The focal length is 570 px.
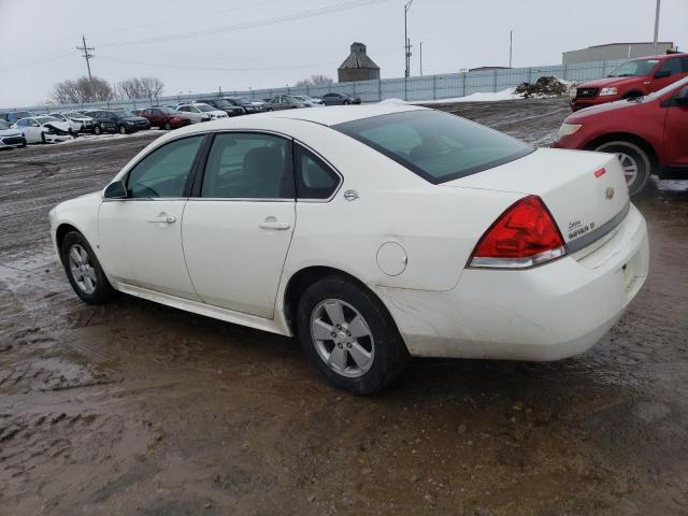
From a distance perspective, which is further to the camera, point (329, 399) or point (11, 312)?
point (11, 312)

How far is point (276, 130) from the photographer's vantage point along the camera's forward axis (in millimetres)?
3469

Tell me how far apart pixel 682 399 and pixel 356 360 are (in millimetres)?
1730

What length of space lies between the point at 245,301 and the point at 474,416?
1523mm

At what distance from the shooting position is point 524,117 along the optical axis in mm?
22516

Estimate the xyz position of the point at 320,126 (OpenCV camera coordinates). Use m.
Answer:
(-0.14, -0.77, 3.34)

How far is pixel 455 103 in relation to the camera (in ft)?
135

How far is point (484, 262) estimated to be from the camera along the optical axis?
260 centimetres

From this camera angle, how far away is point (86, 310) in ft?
16.4

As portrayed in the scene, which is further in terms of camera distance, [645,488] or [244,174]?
[244,174]

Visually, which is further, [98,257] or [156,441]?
[98,257]

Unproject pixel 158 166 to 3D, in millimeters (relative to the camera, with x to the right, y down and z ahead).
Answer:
(-1382, -685, 4238)

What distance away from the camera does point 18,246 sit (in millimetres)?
7480

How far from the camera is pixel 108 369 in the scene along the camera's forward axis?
12.7 feet

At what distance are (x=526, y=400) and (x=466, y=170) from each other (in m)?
1.30

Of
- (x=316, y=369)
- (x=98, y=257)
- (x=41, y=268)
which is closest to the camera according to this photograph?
(x=316, y=369)

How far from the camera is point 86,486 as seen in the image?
272cm

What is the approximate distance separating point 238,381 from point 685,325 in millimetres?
2997

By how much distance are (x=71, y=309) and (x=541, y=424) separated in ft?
13.3

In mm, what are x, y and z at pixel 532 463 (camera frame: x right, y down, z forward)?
(867, 946, 2615)

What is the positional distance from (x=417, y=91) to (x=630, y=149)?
4827cm

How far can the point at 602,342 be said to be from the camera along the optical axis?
12.1 ft

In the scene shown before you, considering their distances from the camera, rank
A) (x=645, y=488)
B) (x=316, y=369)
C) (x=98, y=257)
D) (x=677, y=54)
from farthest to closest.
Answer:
(x=677, y=54) > (x=98, y=257) > (x=316, y=369) > (x=645, y=488)
